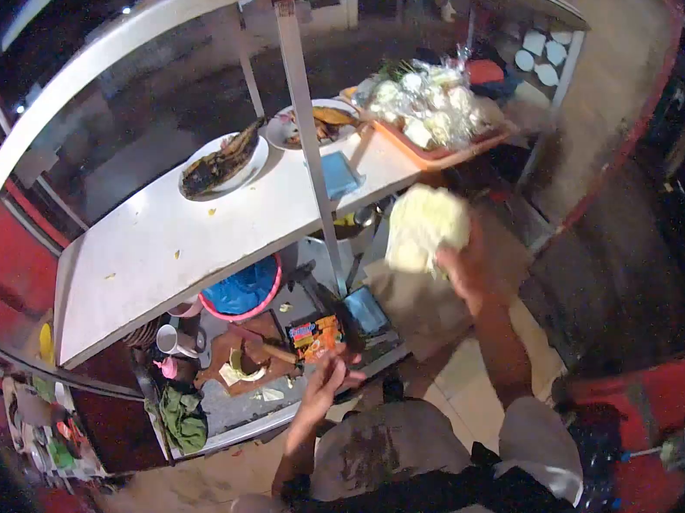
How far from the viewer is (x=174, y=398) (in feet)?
1.757

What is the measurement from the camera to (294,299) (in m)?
0.717

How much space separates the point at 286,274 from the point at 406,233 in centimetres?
52.8

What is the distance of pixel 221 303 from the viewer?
60.4cm

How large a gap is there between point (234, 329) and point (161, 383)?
0.280 meters

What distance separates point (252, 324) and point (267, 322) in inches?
1.82

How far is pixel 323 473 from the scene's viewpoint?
305mm

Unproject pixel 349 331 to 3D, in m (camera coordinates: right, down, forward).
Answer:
(0.016, 0.185, 0.642)

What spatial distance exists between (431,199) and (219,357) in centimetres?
64.4

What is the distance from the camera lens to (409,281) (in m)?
0.699

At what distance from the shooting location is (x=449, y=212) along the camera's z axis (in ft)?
1.010

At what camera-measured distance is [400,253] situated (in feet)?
0.955

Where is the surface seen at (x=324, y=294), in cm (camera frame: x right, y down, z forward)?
(-4.9, 10.2, 71.1)

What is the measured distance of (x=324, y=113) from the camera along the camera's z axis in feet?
1.597

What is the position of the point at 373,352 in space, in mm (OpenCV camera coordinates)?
(74, 231, 614)

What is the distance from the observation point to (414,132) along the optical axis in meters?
0.431
